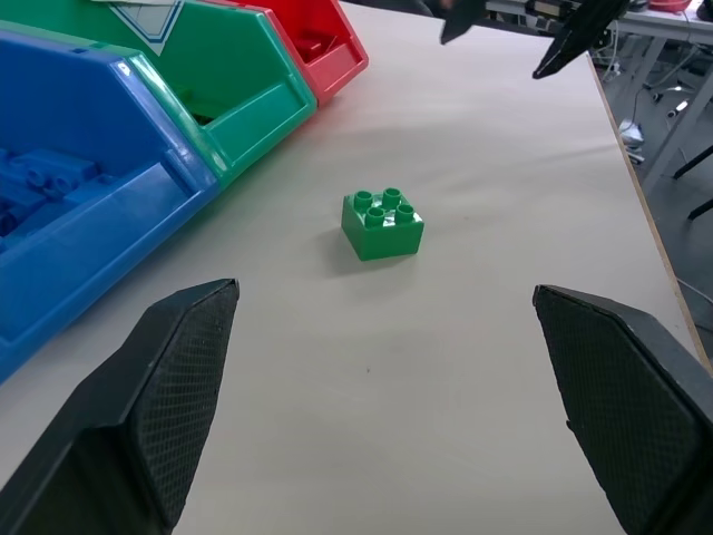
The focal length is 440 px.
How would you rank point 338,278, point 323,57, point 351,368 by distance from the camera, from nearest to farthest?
point 351,368, point 338,278, point 323,57

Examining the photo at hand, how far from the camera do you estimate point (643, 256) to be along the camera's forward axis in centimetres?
24.3

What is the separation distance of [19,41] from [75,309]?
0.378 ft

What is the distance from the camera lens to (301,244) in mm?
219

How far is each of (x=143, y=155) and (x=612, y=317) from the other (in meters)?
0.176

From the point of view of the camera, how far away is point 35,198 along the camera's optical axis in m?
0.190

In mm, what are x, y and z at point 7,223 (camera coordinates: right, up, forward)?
(-158, 21, 194)

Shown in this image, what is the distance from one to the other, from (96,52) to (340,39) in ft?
0.720

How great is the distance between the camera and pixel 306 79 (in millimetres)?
270

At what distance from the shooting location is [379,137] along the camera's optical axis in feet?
1.049

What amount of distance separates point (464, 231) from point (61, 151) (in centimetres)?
19.9

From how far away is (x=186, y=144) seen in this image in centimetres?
18.0

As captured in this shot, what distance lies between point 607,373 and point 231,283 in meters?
0.075

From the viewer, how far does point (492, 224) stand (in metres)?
0.248

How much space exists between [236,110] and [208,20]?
90 millimetres

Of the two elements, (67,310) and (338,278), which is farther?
(338,278)

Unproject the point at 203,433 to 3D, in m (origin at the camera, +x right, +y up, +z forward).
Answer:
(-0.028, -0.029, 0.078)

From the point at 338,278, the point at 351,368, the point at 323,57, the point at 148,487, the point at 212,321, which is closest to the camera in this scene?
the point at 148,487

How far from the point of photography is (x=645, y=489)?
0.064 m

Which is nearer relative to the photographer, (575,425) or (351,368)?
(575,425)

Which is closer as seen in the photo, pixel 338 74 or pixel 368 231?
pixel 368 231

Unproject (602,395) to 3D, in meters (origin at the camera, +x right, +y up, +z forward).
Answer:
(0.043, -0.022, 0.077)

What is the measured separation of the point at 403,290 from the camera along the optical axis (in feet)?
0.662
